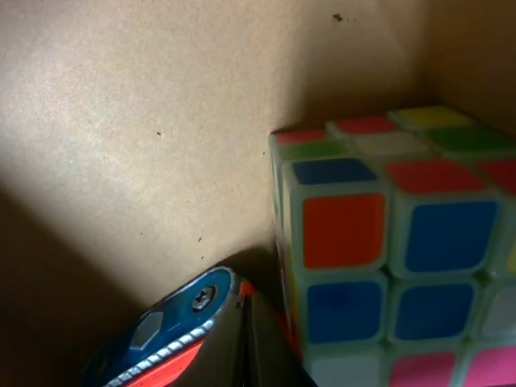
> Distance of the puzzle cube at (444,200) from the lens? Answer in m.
Roughly 0.064 m
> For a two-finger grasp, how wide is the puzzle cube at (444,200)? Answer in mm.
Roughly 19 mm
